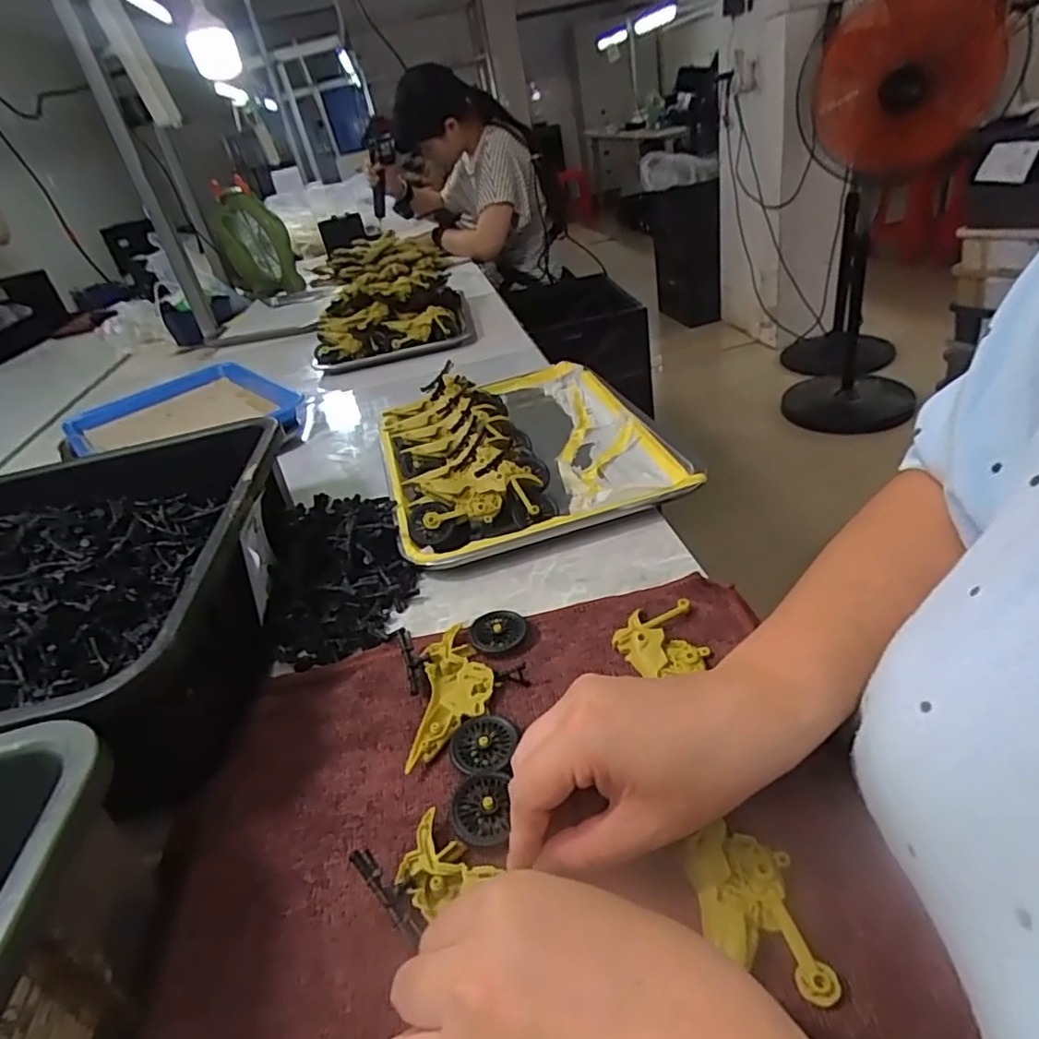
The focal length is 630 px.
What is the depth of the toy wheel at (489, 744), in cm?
34.0
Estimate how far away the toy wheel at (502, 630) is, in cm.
40.8
